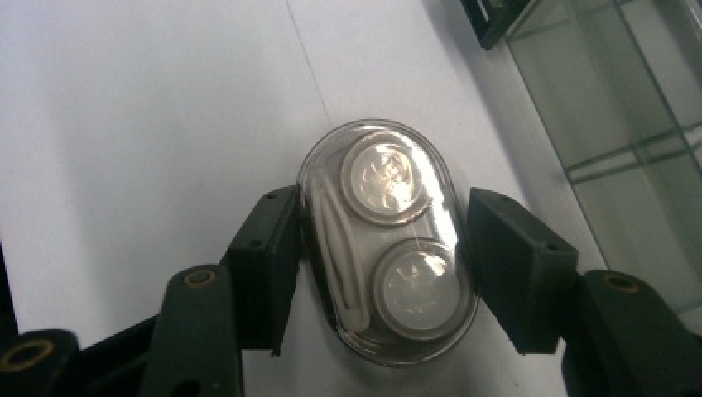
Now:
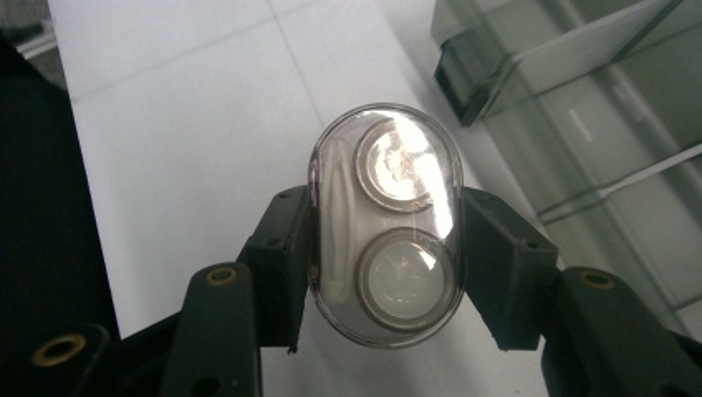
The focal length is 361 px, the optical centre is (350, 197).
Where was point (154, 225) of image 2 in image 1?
[62, 150]
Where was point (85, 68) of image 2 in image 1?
out of view
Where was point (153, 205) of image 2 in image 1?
[61, 124]
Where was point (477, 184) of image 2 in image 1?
[491, 127]
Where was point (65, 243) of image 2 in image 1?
out of view
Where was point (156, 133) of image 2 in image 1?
[67, 25]
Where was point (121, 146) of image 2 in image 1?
[16, 38]
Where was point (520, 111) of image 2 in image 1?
[577, 16]
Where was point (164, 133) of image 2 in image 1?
[79, 26]
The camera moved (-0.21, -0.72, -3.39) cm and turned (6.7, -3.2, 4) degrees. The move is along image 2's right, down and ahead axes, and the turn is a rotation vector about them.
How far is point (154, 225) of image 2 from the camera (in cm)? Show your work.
In image 1: (62, 150)
Lens distortion: small
Corrected for the turn = (62, 150) rotated by (-6.7, 3.2, -4) degrees = (94, 212)
Parallax in x = 94 - 154 = -60 px
Pixels from centre = 94 - 350 = -256 px
Depth = (focal length * move right - pixels from centre * move ahead) / parallax = (361 * (-0.21) - (-256) * (-3.39)) / (-60) = (-75.81 - 867.84) / (-60) = -943.65 / (-60) = 15.7 cm
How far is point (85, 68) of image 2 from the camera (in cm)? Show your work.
In image 1: out of view, so can't triangulate
Depth ≈ 17.7 cm
